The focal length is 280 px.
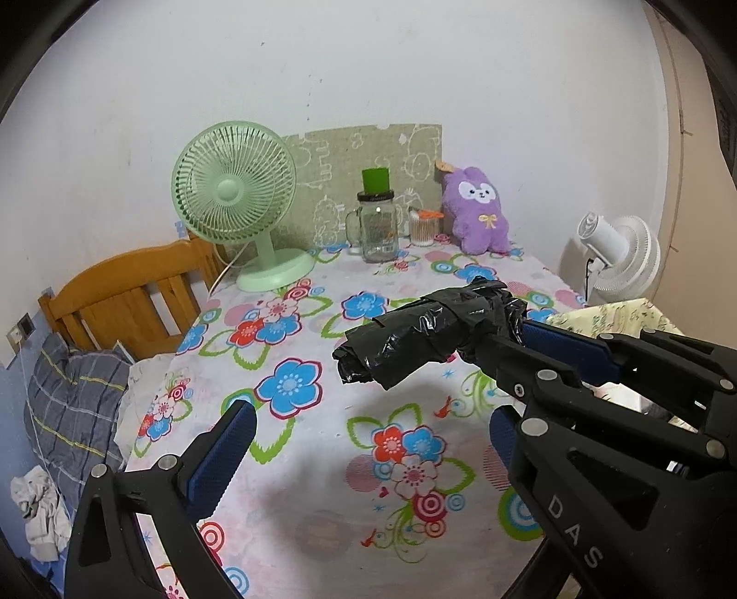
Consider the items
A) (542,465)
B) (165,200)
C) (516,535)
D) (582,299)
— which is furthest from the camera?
(165,200)

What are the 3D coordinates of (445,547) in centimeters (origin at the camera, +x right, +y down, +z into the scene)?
(5.7, 17.3, 16.2)

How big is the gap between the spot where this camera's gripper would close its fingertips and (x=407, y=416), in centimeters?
15.7

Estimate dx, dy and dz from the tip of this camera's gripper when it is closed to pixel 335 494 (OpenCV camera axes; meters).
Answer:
(-0.031, 0.113, 0.079)

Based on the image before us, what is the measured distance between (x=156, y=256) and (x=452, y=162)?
2.563 ft

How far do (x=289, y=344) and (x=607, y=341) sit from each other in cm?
36.0

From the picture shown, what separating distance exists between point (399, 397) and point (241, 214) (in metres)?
0.356

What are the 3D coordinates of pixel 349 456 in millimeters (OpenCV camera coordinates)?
(-21, 124, 240)

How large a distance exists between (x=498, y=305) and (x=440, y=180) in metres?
0.598

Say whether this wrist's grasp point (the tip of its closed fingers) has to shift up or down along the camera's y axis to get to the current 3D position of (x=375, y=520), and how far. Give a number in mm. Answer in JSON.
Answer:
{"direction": "down", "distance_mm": 125}

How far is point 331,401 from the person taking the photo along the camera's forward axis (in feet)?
0.970

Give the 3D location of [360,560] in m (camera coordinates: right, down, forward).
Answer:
(-0.008, 0.181, 0.160)

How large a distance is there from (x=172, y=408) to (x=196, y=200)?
1.025ft

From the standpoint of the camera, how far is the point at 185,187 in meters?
0.344

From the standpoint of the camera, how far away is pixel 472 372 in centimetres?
30.8

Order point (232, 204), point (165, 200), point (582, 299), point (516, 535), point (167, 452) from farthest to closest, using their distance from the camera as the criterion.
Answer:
point (165, 200) → point (582, 299) → point (232, 204) → point (167, 452) → point (516, 535)

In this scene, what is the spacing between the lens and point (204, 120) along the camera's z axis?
0.436 metres

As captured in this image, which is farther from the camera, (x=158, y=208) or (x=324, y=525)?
(x=158, y=208)

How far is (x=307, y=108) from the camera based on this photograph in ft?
1.553

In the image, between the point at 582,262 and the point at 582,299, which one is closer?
the point at 582,299

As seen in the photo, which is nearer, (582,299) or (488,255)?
(582,299)

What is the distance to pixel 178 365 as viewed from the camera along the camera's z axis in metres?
0.357

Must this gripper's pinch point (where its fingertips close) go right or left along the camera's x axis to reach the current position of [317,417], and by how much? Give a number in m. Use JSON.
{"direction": "left", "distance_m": 0.056}

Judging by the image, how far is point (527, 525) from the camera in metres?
0.160

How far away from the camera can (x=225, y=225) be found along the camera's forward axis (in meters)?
0.394

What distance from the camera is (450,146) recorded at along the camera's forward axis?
55.9cm

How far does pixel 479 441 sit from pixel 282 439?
0.193 meters
